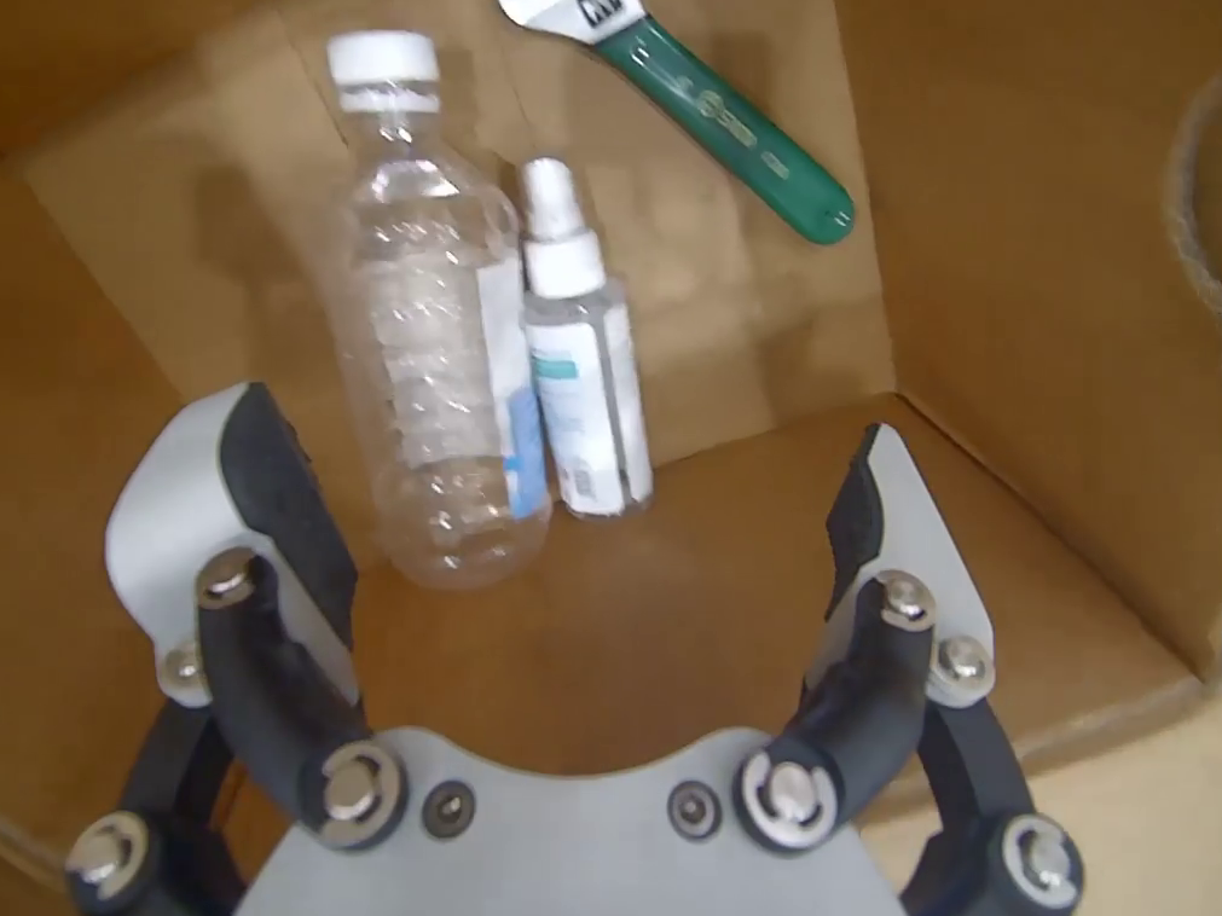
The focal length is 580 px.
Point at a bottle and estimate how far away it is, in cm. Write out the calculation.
Pixel: (424, 301)
Edge pixels: (396, 31), (460, 587)
Apparent span = √((460 − 396)² + (587 − 31)²) = 560 px
True span ≈ 19.3 cm
Distance = focal length × true span / apparent span = 580 × 19.3 / 560 = 20.0 cm
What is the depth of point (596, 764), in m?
0.163
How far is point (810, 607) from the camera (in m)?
0.180
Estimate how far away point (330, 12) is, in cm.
18.4
